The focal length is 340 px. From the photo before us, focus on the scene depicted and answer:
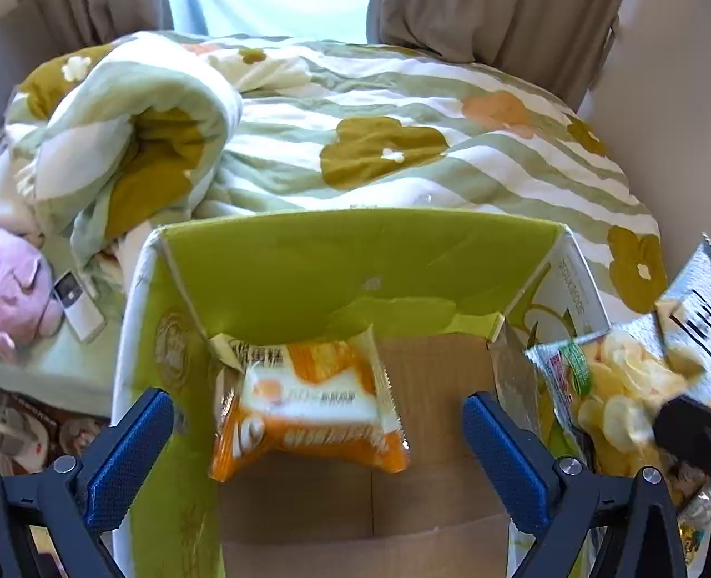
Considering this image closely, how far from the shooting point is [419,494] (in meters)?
0.206

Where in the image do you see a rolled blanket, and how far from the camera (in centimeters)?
[138, 137], 29.4 centimeters

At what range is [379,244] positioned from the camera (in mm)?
179

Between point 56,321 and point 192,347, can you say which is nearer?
point 192,347

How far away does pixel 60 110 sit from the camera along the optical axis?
0.212 meters

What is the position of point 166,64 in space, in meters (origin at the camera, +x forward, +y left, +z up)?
(0.236, 0.172, 0.219)

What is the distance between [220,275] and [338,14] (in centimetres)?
114.5

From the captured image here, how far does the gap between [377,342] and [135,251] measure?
27.5 cm

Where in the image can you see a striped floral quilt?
[404,137]

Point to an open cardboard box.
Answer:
[349, 265]

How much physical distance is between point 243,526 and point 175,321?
14.5cm

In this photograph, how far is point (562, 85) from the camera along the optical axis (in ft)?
3.247

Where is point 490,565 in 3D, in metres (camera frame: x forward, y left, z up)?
(0.182, -0.112, -0.209)

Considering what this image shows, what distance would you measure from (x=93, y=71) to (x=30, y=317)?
0.388 meters

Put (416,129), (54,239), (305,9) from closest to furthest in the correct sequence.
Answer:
(54,239)
(416,129)
(305,9)

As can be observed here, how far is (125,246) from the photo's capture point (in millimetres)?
318

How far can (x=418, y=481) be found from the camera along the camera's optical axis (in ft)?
0.689

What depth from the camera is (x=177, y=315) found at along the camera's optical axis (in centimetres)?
15.9

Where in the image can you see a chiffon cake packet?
(307, 404)

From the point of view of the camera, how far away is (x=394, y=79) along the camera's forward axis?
71.9 centimetres

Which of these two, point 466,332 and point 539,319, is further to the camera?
point 466,332
